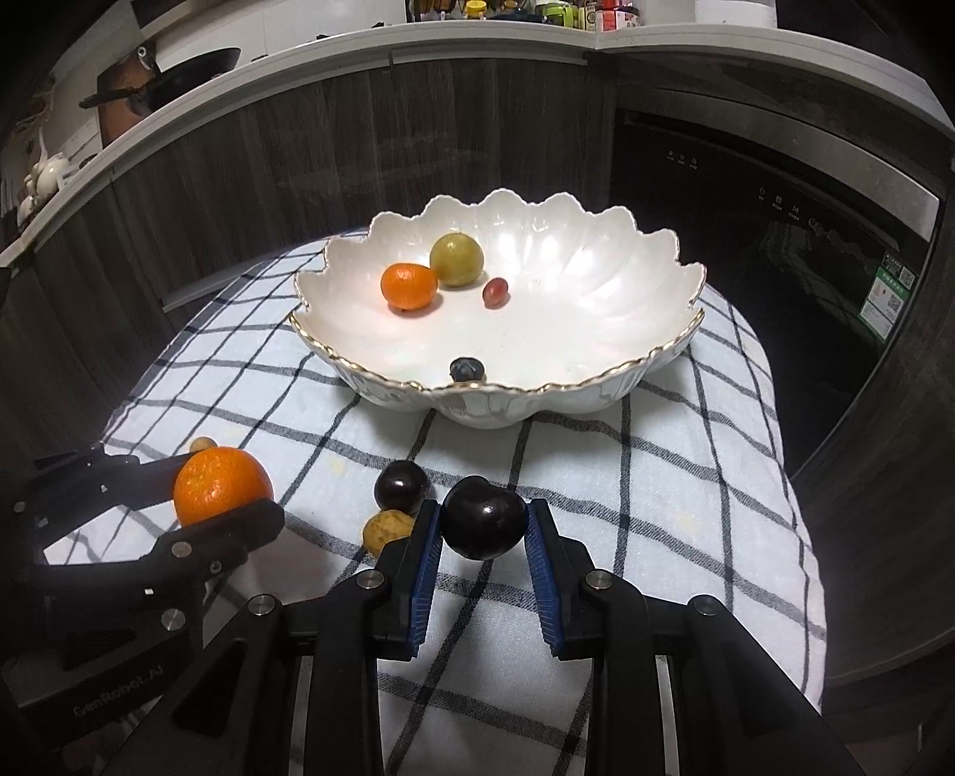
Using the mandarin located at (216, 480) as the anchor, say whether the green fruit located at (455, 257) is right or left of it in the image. right
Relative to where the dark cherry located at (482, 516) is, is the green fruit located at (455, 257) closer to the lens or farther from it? farther
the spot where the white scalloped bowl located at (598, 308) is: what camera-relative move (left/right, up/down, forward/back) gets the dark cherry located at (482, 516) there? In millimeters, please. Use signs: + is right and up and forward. (+93, +115, +170)
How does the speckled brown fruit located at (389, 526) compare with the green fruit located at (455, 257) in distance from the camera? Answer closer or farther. closer
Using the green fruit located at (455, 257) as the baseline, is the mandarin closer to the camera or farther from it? closer
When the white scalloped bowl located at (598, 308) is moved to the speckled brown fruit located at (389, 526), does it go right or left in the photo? left
